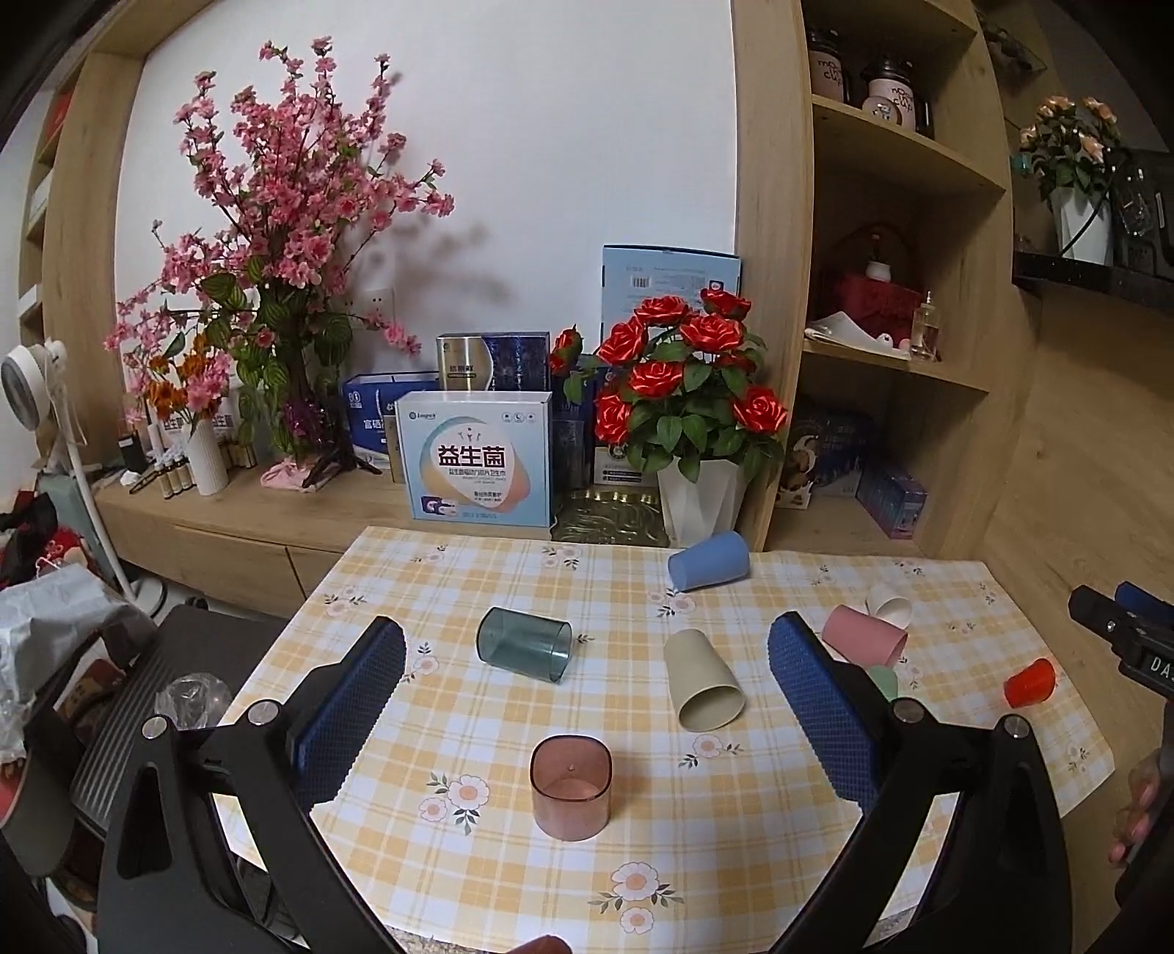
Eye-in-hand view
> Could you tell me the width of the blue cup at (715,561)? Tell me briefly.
65 mm or so.
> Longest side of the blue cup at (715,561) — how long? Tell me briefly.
Best guess, 121 mm.
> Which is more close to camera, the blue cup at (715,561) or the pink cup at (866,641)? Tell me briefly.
I'd say the pink cup.
